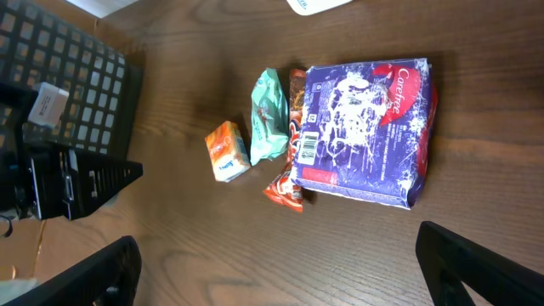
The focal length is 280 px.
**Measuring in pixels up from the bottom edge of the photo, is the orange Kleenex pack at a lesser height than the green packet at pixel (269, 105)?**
yes

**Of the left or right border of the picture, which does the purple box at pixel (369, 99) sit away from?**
left

